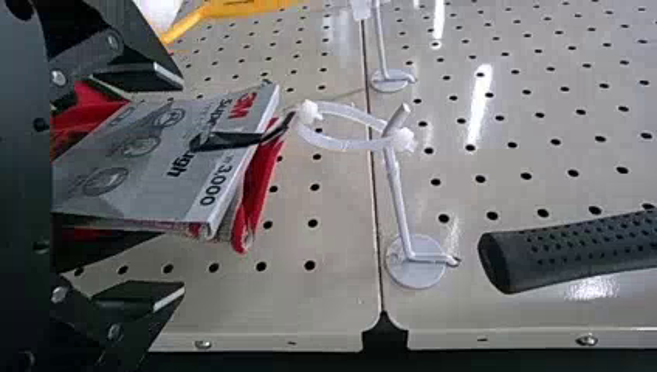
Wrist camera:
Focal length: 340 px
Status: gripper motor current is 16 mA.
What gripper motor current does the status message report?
16 mA
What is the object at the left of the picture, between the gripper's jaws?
A 3M packet
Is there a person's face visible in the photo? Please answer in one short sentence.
No, there is no person's face visible.
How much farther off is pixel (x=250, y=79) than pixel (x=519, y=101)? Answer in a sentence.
I'd say 0.061 m.
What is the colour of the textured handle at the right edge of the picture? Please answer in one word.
Black
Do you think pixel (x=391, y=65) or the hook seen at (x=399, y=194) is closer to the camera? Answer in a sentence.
The hook seen at (x=399, y=194) is closer to the camera.
